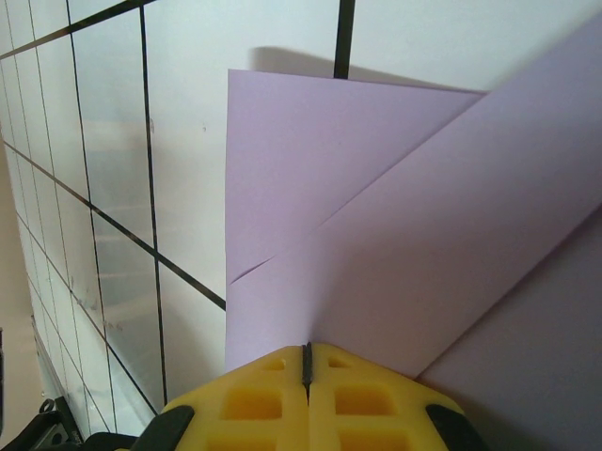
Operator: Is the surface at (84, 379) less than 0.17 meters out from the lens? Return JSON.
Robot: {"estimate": false}
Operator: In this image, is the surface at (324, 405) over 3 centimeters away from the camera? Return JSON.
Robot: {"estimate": true}
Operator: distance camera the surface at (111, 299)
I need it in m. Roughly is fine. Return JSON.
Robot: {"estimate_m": 0.23}
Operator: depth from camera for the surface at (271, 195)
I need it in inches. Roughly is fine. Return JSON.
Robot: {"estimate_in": 4}
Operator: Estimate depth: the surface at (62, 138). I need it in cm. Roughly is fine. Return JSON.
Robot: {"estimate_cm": 26}
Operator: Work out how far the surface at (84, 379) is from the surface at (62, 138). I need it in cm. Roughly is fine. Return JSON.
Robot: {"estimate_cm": 24}
